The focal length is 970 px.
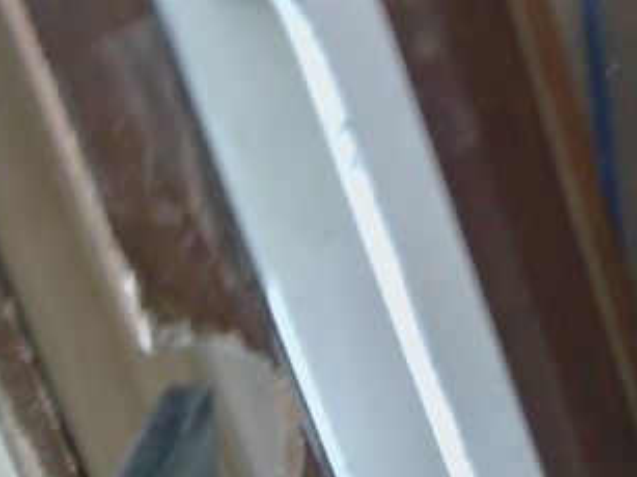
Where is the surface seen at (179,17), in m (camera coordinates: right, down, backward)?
(-0.023, -0.037, -0.164)

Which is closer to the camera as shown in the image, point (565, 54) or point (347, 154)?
point (347, 154)

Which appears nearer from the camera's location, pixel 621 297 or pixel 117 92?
pixel 117 92

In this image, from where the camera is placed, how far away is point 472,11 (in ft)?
1.023

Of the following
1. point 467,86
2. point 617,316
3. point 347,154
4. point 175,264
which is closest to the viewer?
point 347,154

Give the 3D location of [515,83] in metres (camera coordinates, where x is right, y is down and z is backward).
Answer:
(0.066, -0.052, -0.319)

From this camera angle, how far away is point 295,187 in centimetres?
17.1

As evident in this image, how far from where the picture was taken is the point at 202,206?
17.0cm

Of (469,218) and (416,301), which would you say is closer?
(416,301)

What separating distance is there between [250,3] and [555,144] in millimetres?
184

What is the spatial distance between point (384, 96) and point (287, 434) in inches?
2.61

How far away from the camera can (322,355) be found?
0.172 metres

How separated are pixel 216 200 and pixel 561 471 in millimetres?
92

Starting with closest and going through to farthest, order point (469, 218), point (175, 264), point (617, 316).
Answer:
point (175, 264)
point (469, 218)
point (617, 316)

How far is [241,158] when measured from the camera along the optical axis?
0.168 metres

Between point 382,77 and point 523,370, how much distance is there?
0.254ft

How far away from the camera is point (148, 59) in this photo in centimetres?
16.5

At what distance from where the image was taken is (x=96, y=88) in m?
0.162

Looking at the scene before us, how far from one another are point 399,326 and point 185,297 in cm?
3.9

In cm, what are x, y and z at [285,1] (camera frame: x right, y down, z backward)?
(-0.5, -3.5, -14.2)

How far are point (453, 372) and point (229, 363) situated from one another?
54 millimetres

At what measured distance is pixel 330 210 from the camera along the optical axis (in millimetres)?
173

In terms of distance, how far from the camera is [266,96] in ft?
0.556
